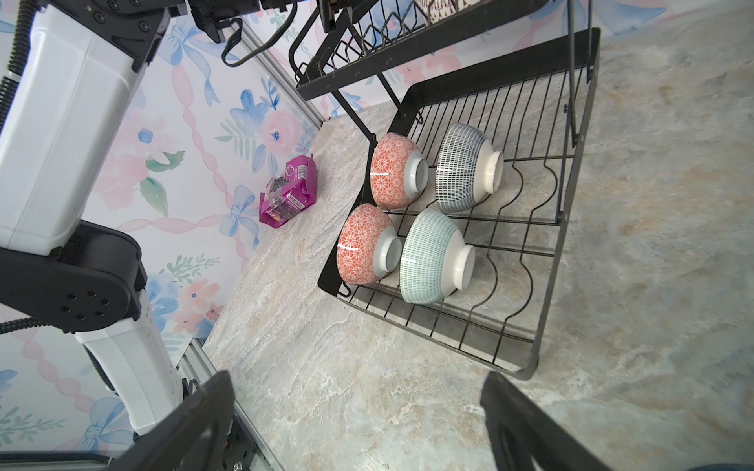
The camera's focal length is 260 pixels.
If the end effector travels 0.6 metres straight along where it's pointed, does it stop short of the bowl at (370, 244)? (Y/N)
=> N
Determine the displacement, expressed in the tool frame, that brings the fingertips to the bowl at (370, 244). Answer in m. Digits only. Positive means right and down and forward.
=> [0.010, 0.080, 0.249]
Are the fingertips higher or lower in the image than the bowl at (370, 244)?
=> lower
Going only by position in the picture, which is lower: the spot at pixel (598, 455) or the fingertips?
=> the spot at pixel (598, 455)
